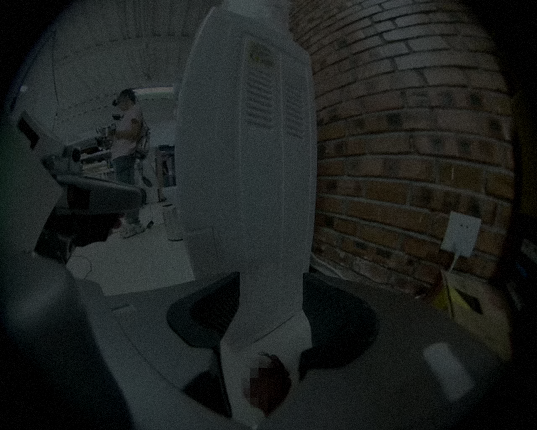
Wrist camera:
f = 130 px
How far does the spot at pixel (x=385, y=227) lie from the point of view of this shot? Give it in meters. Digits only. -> 0.27
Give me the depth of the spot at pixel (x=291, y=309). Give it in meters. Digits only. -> 0.35
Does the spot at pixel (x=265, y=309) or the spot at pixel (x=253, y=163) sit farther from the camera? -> spot at pixel (x=265, y=309)
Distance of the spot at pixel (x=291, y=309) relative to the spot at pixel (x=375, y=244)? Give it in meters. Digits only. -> 0.33
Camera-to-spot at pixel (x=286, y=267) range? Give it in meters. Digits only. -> 0.28
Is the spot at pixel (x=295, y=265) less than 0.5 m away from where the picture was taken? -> yes
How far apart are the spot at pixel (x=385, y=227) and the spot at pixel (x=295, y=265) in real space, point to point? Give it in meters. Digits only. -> 0.26
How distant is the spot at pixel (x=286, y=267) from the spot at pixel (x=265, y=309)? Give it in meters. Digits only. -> 0.13
